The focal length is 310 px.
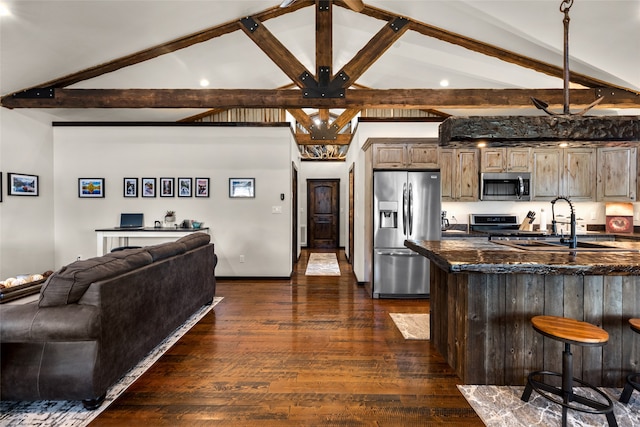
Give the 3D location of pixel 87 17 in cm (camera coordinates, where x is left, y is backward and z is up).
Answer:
(230, -309, 194)

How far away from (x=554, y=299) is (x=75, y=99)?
5425 millimetres

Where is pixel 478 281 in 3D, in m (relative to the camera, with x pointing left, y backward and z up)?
(-1.18, -2.32, -0.51)

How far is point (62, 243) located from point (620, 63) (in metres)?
8.25

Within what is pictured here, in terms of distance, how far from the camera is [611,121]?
2.35 m

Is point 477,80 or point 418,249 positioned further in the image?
point 477,80

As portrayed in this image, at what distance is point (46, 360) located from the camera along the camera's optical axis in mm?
1911

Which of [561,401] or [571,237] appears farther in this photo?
[571,237]

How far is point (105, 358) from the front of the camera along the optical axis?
2.02m

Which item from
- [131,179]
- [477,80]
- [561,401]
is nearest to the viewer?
[561,401]

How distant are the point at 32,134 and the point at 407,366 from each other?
246 inches

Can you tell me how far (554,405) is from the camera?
6.73 feet

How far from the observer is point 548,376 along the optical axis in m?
2.30

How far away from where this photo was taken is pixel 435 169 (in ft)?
14.2

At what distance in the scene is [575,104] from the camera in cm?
387

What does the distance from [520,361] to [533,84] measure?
3.85 meters

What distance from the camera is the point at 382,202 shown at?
14.4 feet

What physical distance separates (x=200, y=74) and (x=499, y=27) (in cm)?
386

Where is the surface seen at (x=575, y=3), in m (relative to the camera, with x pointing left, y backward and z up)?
(-2.21, -2.70, 1.81)

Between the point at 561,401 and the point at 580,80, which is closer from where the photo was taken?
the point at 561,401

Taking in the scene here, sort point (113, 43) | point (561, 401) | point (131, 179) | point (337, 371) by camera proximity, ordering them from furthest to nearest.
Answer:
point (131, 179) > point (113, 43) > point (337, 371) > point (561, 401)

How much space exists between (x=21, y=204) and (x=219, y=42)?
3.89m

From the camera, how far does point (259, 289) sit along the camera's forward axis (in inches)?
192
